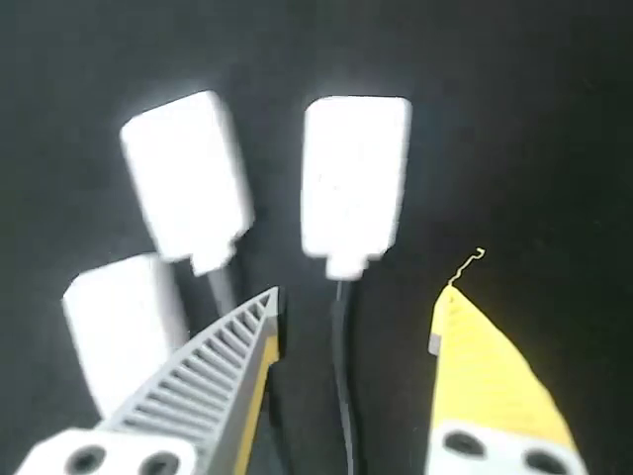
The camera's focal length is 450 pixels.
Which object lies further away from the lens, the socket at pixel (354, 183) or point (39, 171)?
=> point (39, 171)
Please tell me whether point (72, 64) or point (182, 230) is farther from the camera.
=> point (72, 64)
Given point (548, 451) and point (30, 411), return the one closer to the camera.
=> point (548, 451)
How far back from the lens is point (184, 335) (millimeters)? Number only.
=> 164
